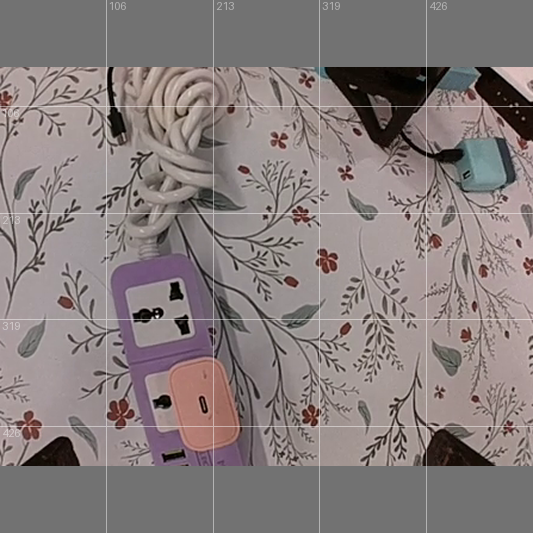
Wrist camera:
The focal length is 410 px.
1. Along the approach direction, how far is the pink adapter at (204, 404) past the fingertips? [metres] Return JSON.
{"value_m": 0.067}
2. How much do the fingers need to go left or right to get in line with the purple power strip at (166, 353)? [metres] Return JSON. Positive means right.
{"right_m": -0.044}
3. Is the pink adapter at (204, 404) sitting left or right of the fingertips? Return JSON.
{"value": "left"}
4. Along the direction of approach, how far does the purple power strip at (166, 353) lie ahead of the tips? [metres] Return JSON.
{"value_m": 0.111}
